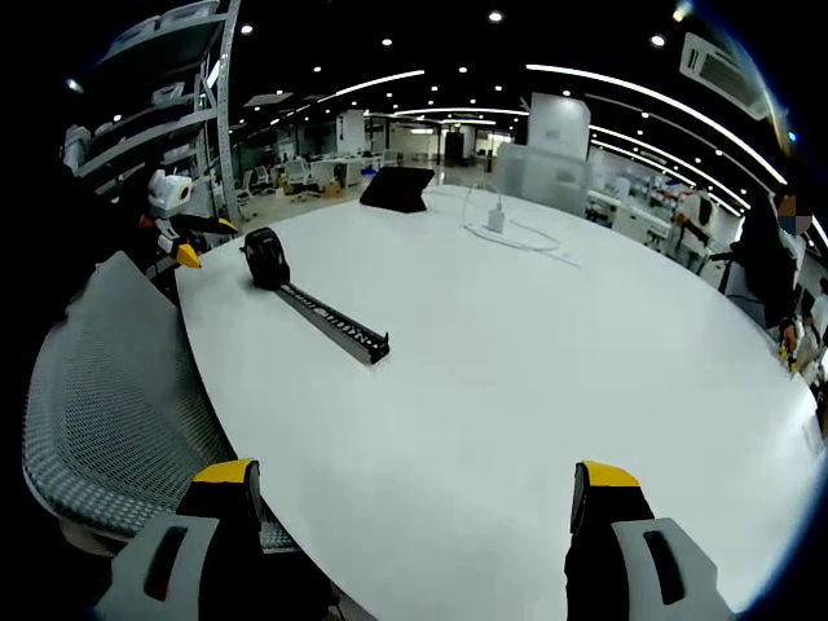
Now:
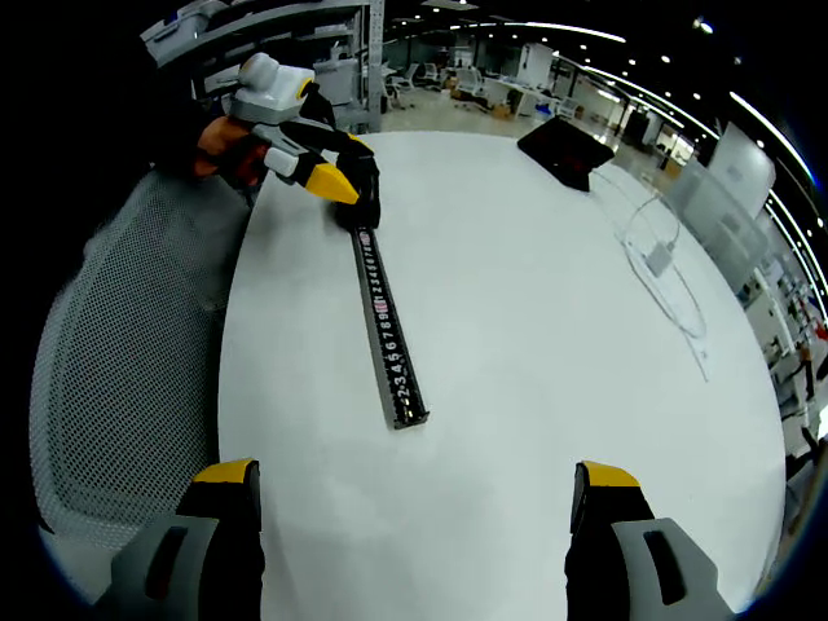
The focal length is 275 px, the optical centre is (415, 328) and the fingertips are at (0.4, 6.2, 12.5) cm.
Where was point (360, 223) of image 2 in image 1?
[278, 280]
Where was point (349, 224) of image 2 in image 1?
[268, 284]
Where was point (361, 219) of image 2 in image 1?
[276, 278]
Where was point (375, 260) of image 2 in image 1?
[301, 294]
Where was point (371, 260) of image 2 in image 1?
[298, 295]
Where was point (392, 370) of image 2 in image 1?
[350, 334]
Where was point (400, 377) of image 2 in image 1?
[357, 334]
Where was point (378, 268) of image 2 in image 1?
[305, 297]
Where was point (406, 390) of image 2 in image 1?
[365, 337]
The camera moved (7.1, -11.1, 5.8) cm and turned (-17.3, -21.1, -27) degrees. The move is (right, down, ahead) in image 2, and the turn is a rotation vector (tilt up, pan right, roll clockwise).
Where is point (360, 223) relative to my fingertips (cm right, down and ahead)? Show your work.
Match in image 1: (278, 280)
Lens distortion: too large to triangulate
Depth by eye ~ 29.9 cm
Right of the camera ~ -6.4 cm
Down from the camera ~ -12.3 cm
Offset = (right, down, depth) - fingertips = (-6.4, -12.3, 29.9) - (0.4, 6.2, 12.5) = (-6.8, -18.5, 17.4) cm
If I closed now, would that point be between the fingertips? no
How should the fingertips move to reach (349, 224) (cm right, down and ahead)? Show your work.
Match in image 1: (268, 284)
Lens distortion: too large to triangulate
Depth by eye ~ 30.3 cm
Right of the camera ~ -7.7 cm
Down from the camera ~ -12.3 cm
Offset = (right, down, depth) - fingertips = (-7.7, -12.3, 30.3) - (0.4, 6.2, 12.5) = (-8.1, -18.5, 17.8) cm
If I closed now, would that point be between the fingertips? no
